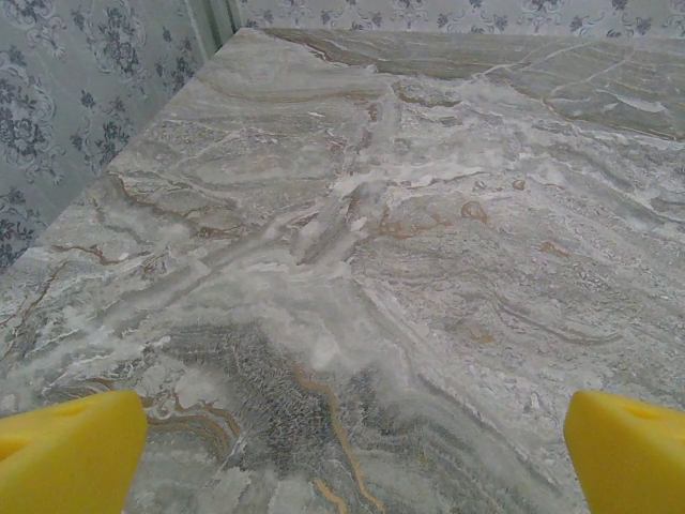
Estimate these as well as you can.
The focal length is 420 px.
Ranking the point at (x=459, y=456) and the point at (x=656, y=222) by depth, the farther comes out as the point at (x=656, y=222).
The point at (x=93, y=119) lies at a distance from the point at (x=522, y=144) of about thirty-two centimetres.
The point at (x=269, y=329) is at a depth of eighteen centimetres.
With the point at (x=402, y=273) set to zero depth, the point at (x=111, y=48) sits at fourteen centimetres.
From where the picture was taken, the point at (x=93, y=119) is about thirty-four centimetres away.
